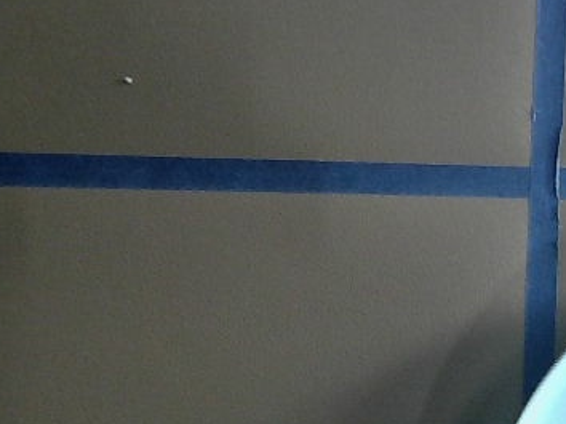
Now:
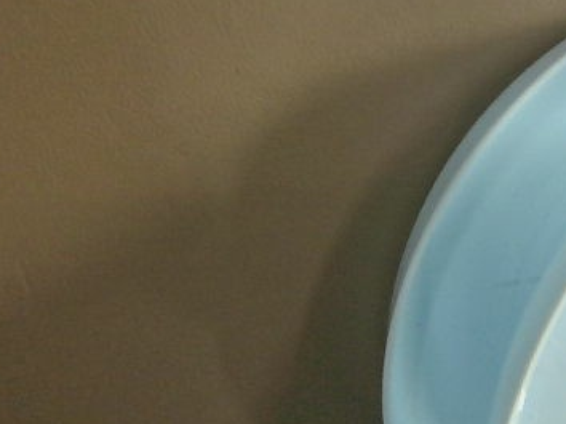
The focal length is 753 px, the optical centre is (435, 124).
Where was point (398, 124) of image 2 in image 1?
out of view
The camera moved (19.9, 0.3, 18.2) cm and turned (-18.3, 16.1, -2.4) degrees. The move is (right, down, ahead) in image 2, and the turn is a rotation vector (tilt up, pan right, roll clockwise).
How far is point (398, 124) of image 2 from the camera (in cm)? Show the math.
Same point in image 1: out of view, so can't triangulate
Depth ≈ 17.1 cm
